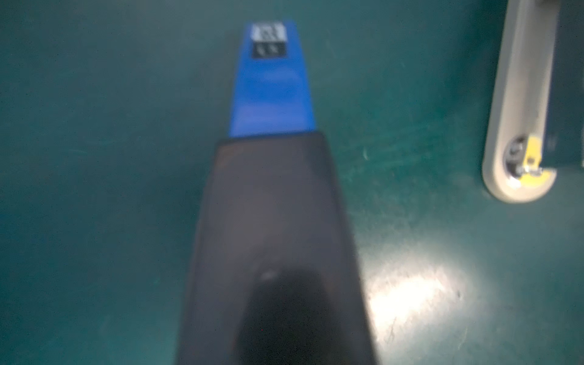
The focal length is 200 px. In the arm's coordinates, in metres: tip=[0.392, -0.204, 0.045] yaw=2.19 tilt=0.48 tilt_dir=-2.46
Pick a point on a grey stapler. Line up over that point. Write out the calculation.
Grey stapler: pixel (518, 94)
Spot straight below the gripper: (287, 287)
Error right in the image ≈ 0.132 m
Error up in the image ≈ 0.108 m
Image right, in the arm's axes = (cos(yaw), sin(yaw)) = (cos(2.19), sin(2.19)) = (-0.580, 0.814)
Image up, in the arm's axes = (-sin(yaw), cos(yaw)) = (-0.814, -0.580)
Move = error right · image right + error up · image up = 0.132 · (-0.580, 0.814) + 0.108 · (-0.814, -0.580) = (-0.164, 0.045) m
Target = tip + move = (0.392, -0.204) + (-0.164, 0.045) = (0.228, -0.159) m
Length of the move = √((-0.164)² + 0.045²) = 0.170 m
Lined up already (within 0.02 m)? 0.170 ≥ 0.02, so no
